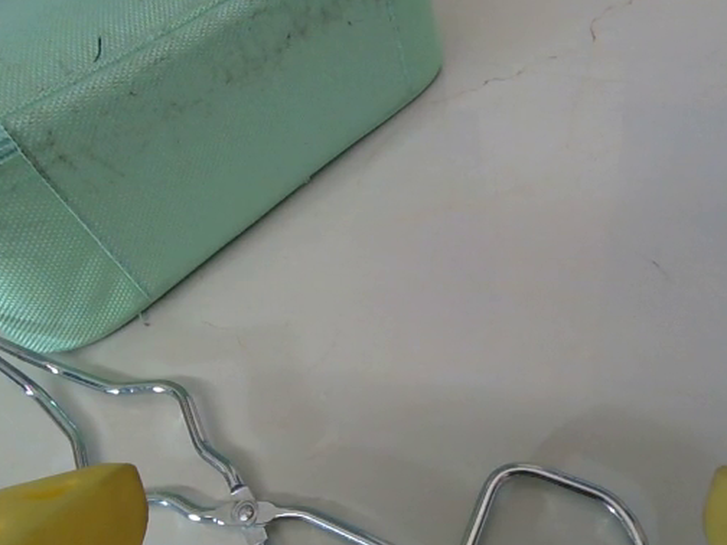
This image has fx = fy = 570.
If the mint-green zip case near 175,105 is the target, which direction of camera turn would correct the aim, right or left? left
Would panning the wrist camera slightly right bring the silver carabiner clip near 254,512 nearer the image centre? no
